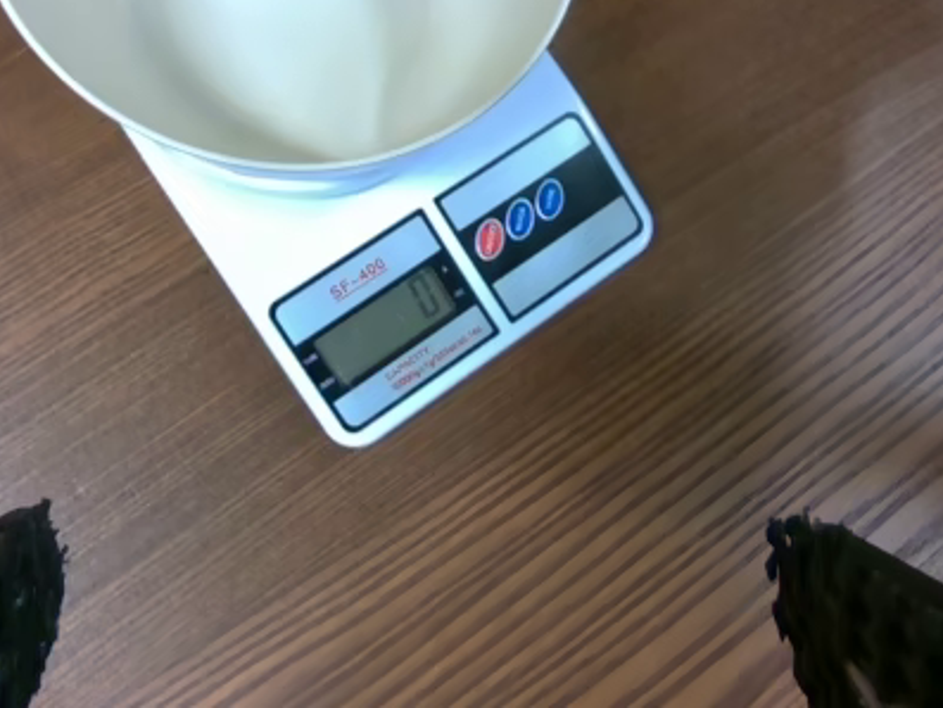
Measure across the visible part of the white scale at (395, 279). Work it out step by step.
Actual size ≈ 14.9 cm
Edges: (239, 298), (567, 81)
Apparent size = √((567 − 239)² + (298 − 81)²) = 393 px
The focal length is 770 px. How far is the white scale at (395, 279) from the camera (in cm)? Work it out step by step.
Distance from the camera = focal length × actual size ÷ apparent size = 770 × 14.9 ÷ 393 = 29.2 cm
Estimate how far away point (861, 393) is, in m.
0.328
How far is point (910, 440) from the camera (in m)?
0.329
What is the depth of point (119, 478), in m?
0.278
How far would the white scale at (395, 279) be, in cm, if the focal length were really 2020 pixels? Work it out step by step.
Distance from the camera = focal length × actual size ÷ apparent size = 2020 × 14.9 ÷ 393 = 76.6 cm
